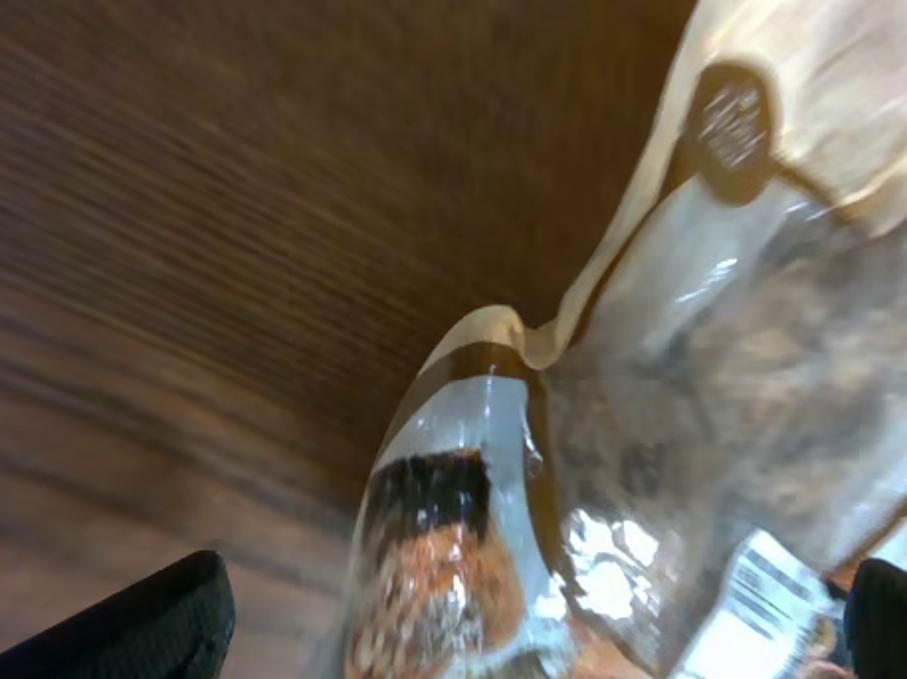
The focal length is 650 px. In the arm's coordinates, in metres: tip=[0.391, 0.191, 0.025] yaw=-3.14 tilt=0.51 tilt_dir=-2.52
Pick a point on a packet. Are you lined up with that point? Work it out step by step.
Packet: pixel (658, 454)
Going straight down, the gripper lands at: (498, 548)
Offset right in the picture ~ 0.038 m
Offset up in the picture ~ 0.009 m
Picture right, in the arm's axes = (cos(yaw), sin(yaw)) = (cos(-3.14), sin(-3.14)) = (-1.000, -0.002)
Picture up, in the arm's axes = (-sin(yaw), cos(yaw)) = (0.002, -1.000)
Move = offset right * picture right + offset up * picture up = 0.038 * (-1.000, -0.002) + 0.009 * (0.002, -1.000) = (-0.038, -0.009) m
New position = tip + move = (0.391, 0.191) + (-0.038, -0.009) = (0.353, 0.182) m
Length of the move = sqrt((-0.038)**2 + (-0.009)**2) = 0.039 m
Lined up (within 0.02 m)? 0.039 >= 0.02, so no
